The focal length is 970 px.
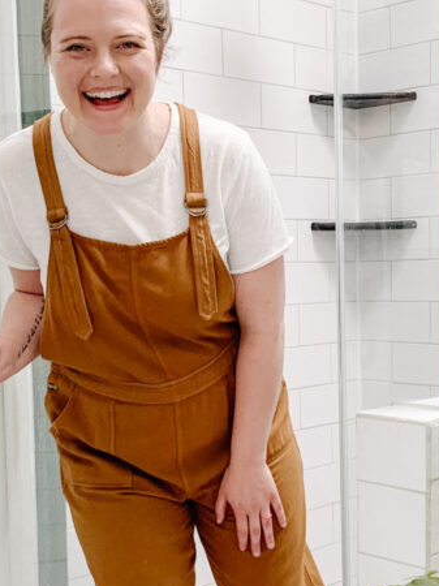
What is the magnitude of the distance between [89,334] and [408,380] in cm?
49

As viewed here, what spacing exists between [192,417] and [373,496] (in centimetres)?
34

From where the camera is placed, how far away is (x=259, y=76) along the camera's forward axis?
2.43 m

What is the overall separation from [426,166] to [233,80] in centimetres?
104

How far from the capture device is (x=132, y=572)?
161 centimetres

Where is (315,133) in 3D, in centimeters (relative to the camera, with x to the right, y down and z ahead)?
(25, -41, 255)

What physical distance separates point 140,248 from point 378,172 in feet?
1.25

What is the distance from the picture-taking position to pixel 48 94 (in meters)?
1.84

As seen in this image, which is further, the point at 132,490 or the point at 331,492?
the point at 331,492

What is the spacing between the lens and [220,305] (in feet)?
5.06

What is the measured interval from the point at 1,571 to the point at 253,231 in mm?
729

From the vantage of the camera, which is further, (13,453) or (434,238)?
(13,453)

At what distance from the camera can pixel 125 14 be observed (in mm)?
1455

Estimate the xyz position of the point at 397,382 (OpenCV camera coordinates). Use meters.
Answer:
(0.27, 0.13, 1.44)

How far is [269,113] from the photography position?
244cm

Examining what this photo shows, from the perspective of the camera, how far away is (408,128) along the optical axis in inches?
56.1

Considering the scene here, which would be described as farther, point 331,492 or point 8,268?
point 331,492

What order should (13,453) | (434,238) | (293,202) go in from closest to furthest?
(434,238) < (13,453) < (293,202)

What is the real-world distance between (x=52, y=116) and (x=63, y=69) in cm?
14

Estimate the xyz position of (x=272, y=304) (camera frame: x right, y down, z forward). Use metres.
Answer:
(0.09, 0.02, 1.58)

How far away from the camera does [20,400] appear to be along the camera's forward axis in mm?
1779

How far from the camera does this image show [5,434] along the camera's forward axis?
1.73 metres

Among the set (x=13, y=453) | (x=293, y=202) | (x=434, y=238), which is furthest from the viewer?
(x=293, y=202)
